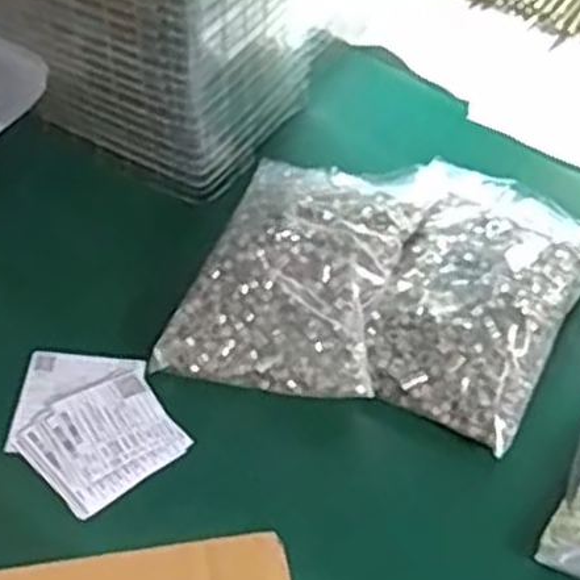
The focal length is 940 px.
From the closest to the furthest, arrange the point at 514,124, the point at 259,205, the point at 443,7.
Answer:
the point at 259,205 < the point at 514,124 < the point at 443,7

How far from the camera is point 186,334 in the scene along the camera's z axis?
2.084 ft

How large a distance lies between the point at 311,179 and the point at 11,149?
262mm

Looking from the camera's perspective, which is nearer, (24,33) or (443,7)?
(24,33)

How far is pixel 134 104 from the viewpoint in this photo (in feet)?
2.413

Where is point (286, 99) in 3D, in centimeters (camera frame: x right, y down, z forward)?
(-0.3, -16.3, 82.0)

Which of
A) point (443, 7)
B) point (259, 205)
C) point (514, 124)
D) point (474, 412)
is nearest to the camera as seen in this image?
point (474, 412)

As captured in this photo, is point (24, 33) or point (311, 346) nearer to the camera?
point (311, 346)

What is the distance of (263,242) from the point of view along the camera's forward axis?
2.182ft

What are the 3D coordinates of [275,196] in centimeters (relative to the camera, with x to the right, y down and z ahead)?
(-1.1, -6.8, 69.9)

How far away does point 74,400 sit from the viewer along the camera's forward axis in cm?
62.2

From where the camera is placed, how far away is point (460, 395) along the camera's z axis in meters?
0.612

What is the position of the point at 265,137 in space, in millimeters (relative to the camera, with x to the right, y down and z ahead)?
(-21, -130, 814)

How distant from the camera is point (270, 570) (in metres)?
0.346

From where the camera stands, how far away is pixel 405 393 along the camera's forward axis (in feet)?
2.046

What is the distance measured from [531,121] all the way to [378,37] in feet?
0.568

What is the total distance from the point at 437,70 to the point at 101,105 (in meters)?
0.326

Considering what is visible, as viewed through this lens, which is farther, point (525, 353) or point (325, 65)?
point (325, 65)

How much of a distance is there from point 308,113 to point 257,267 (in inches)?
9.51

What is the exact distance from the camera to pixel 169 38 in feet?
2.183

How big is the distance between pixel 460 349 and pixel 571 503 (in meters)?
0.120

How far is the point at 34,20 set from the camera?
28.59 inches

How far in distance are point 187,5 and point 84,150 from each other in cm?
20.3
